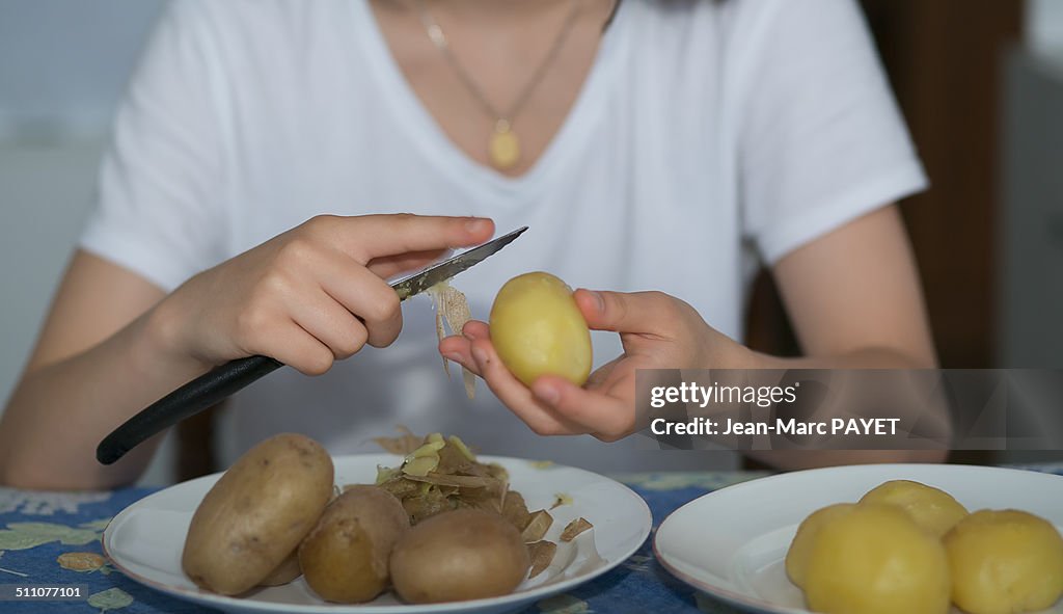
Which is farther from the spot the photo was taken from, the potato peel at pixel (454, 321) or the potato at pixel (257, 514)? The potato peel
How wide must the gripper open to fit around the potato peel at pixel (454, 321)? 0.7 in
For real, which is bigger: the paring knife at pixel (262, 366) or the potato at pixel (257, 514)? The paring knife
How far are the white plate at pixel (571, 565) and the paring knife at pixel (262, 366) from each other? 7.4 in
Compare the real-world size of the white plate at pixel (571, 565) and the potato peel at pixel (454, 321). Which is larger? The white plate
